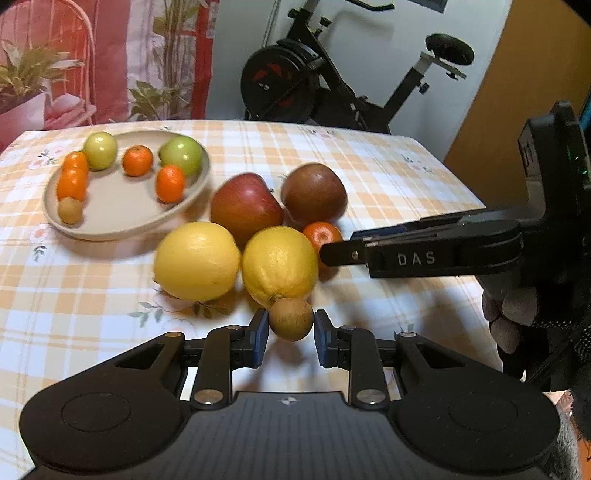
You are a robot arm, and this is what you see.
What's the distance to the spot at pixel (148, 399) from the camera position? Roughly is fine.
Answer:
~54 millimeters.
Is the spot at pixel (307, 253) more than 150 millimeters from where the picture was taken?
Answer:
Yes.
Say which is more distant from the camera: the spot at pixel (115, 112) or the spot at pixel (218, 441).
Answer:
The spot at pixel (115, 112).
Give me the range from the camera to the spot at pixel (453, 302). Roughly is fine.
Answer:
~244 millimeters.
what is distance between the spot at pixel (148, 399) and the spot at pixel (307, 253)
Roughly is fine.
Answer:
~144 millimeters.
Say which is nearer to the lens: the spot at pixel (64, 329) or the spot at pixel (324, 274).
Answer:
The spot at pixel (64, 329).
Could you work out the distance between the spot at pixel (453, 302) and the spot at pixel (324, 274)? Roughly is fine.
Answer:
~141 millimeters.
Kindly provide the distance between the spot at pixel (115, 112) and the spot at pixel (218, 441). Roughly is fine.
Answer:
~841 millimeters.
